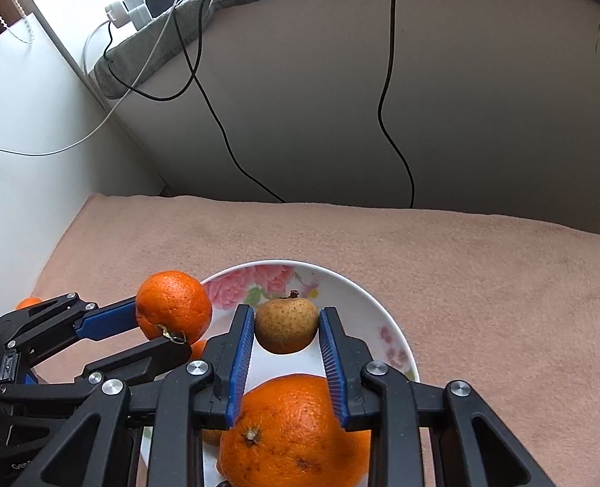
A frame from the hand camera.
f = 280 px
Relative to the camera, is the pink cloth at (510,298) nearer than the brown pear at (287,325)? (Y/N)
N.
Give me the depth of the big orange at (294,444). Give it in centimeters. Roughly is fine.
Around 9 cm.
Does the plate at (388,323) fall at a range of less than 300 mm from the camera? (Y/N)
Y.
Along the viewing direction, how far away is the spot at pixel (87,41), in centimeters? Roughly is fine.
Around 31 cm.
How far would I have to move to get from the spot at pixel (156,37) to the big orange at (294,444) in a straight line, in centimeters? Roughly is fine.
Around 42 cm.
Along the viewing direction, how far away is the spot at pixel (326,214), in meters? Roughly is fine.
Around 0.23 m.
